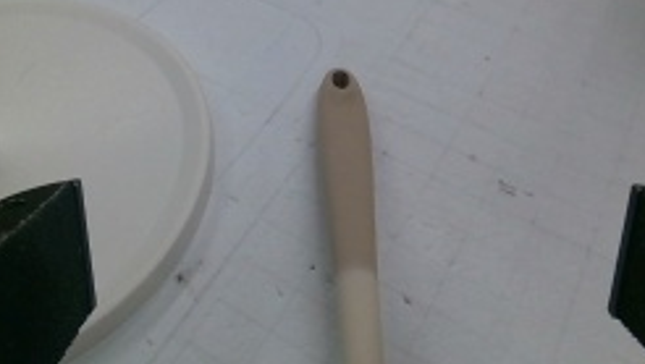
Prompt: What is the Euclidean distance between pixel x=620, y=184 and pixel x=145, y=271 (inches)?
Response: Looks like 8.4 inches.

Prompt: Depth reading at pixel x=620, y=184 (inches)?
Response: It's about 10.5 inches away.

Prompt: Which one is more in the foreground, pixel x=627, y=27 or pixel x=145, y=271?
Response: I'd say pixel x=145, y=271.

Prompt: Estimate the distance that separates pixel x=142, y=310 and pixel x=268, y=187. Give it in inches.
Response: Close to 2.9 inches.

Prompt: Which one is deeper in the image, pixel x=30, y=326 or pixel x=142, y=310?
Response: Pixel x=142, y=310 sits farther back.

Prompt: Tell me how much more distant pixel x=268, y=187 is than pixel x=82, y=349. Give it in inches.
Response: Looks like 1.9 inches.

